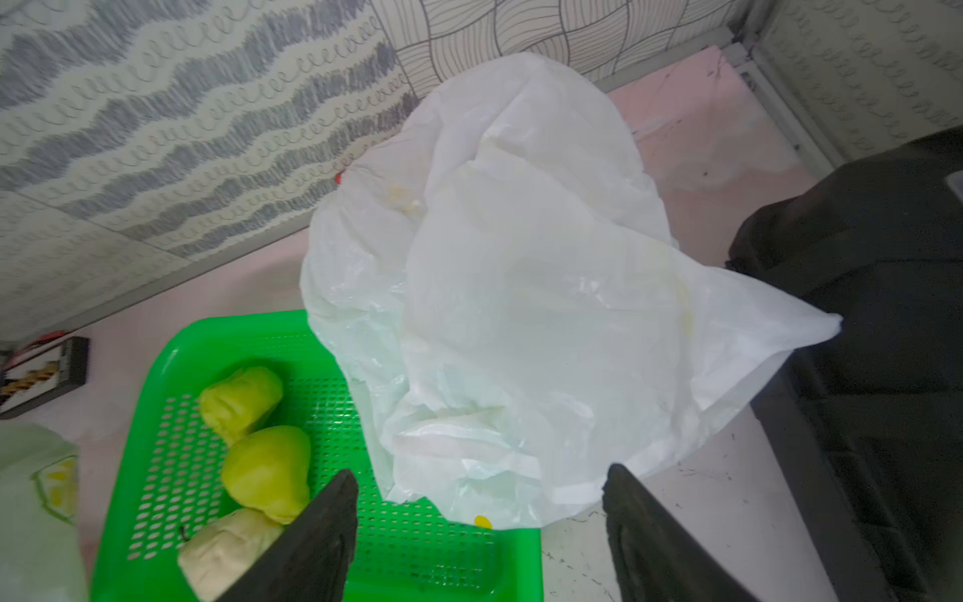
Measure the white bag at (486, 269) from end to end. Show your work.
Real span ≈ 30.0 cm
Endpoints: (375, 146), (666, 467)
Span in the image = √((666 − 375)² + (467 − 146)²) = 433 px
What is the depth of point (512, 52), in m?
0.362
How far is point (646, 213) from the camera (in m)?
0.202
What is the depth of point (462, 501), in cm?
21.6
